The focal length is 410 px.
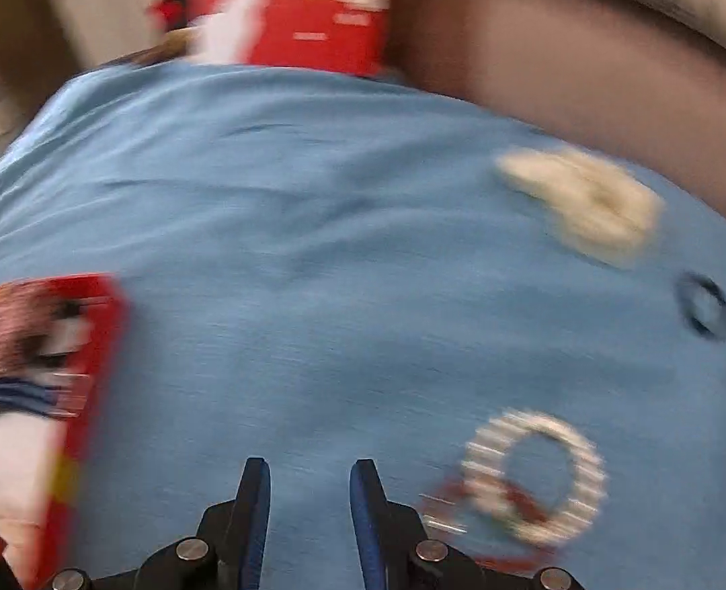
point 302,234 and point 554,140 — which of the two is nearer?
point 302,234

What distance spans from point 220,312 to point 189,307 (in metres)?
0.022

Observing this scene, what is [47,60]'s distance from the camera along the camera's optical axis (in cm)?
66.2

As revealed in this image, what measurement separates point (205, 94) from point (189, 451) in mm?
389

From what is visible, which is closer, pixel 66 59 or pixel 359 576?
pixel 359 576

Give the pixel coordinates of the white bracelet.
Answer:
[536,477]

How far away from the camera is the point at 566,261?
0.831ft

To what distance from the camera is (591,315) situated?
22.7 cm

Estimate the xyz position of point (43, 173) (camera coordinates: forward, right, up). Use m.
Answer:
(0.372, -0.371, 0.168)

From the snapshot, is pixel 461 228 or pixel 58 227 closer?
pixel 461 228

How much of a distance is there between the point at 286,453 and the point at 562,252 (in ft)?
0.709

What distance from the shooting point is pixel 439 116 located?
37.3 cm

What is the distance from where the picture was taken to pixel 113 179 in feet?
1.097

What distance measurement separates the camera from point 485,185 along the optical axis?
30.1cm

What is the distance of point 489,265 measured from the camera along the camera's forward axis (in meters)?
0.249

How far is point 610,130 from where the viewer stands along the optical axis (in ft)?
1.195

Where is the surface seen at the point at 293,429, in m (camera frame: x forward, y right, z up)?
(0.188, -0.033, -0.064)

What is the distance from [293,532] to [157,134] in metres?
0.402
